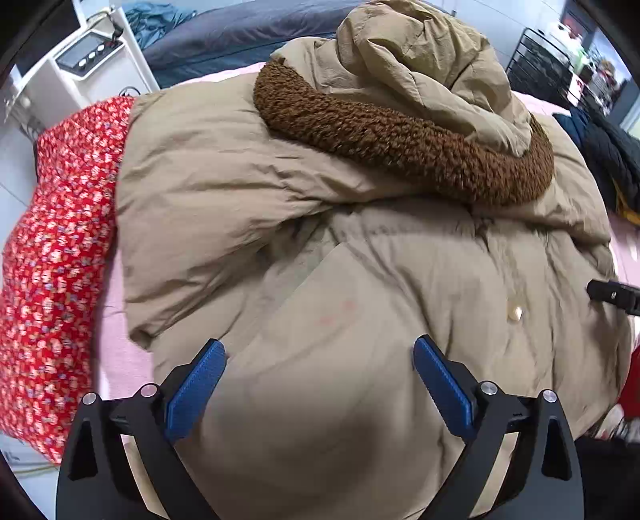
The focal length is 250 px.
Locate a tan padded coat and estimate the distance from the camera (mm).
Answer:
(360, 256), 142 mm

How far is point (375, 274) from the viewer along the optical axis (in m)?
0.14

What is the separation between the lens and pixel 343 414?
99mm

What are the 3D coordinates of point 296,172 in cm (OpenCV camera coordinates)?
(-1.2, -5.1, 12.4)

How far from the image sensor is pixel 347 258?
5.48 inches

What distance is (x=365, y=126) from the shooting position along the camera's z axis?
0.399 feet

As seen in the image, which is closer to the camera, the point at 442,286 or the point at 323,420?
the point at 323,420

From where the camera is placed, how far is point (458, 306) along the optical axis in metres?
0.13

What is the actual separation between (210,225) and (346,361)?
9.6 cm

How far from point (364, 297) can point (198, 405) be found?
94 mm

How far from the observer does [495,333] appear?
0.399ft

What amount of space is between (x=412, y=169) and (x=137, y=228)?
16.8 centimetres

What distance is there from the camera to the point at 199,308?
0.439 feet

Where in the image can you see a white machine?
[80,68]

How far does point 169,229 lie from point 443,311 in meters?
0.17

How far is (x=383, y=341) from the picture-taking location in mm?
117

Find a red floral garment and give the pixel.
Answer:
(53, 248)

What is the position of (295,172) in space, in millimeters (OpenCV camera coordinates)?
(-13, -51, 124)

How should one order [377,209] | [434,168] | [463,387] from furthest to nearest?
1. [377,209]
2. [434,168]
3. [463,387]

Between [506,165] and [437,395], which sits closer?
[437,395]
